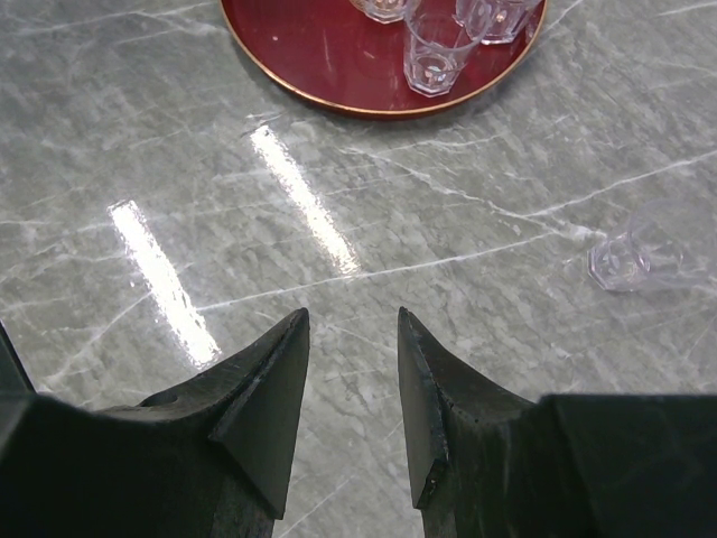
camera depth of pixel x=38, y=169 (centimeters)	36.7
camera depth of pixel x=267, y=298 (centimeters)	35.0
camera depth of pixel x=319, y=240 (centimeters)	36.2
camera depth of pixel x=118, y=386 (centimeters)	33.2
camera depth of pixel x=456, y=108 (centimeters)	39.4
camera depth of pixel x=490, y=44 (centimeters)	40.4
